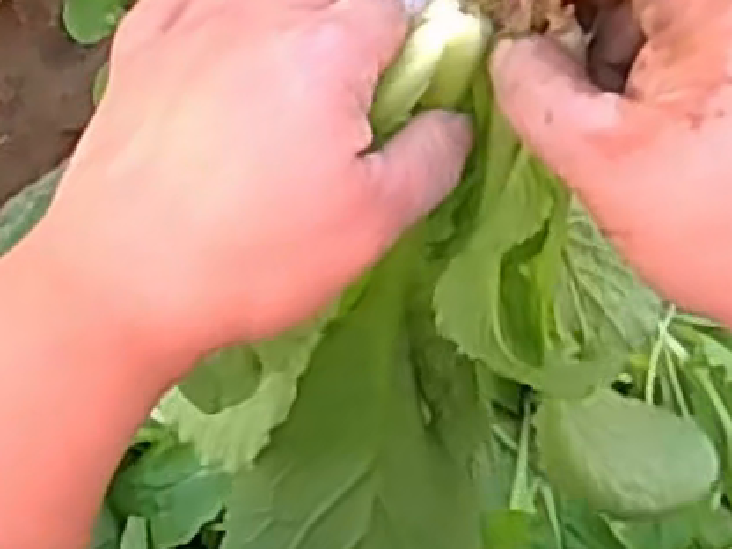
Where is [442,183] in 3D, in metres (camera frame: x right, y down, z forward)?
(0.019, -0.023, 0.309)

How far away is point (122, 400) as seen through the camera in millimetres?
268

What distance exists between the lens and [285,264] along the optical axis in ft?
0.91

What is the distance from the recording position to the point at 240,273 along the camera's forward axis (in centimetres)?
27.3

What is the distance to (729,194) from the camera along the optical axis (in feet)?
0.87

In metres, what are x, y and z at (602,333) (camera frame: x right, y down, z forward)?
(0.076, 0.018, 0.398)

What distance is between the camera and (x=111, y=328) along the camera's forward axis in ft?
0.86

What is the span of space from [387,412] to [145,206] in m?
0.15

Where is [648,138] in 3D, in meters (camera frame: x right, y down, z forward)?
(0.062, -0.031, 0.272)

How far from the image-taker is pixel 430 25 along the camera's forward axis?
0.31 metres

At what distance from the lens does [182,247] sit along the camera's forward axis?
26.7 cm

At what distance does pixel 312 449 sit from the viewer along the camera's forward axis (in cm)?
41.4

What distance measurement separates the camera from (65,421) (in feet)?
0.86
